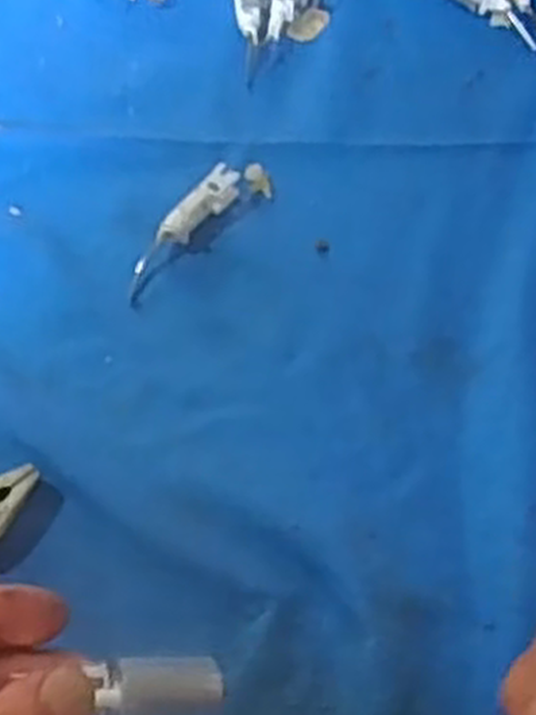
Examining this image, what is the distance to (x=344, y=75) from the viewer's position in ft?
1.931

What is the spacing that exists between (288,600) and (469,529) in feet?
0.276

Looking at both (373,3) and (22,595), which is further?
(373,3)

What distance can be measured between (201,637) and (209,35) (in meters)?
0.341

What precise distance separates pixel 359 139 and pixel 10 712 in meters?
0.364

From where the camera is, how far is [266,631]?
16.58 inches

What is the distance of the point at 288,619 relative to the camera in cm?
42.4

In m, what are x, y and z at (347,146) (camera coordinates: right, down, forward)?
(0.042, -0.111, 0.563)

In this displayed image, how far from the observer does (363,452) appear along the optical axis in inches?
18.48

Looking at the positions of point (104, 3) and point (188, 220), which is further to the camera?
point (104, 3)

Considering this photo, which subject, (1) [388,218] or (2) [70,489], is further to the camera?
(1) [388,218]

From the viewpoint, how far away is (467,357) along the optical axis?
0.494 m

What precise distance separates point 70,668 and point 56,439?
156 millimetres

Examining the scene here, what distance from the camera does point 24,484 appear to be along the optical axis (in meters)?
0.442

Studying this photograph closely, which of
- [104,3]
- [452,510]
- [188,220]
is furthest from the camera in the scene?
[104,3]

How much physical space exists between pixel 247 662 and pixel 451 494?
0.116 m

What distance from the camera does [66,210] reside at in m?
0.535

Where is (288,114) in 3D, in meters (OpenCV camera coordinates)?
(0.011, -0.129, 0.571)

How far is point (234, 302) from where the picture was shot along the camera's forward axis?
0.512m

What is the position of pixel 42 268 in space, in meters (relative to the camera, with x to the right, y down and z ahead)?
(-0.109, -0.043, 0.517)

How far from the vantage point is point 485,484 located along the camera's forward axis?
1.494ft

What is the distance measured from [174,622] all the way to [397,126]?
29.5 centimetres

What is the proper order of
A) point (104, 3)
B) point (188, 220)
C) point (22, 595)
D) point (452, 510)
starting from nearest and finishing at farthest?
1. point (22, 595)
2. point (452, 510)
3. point (188, 220)
4. point (104, 3)
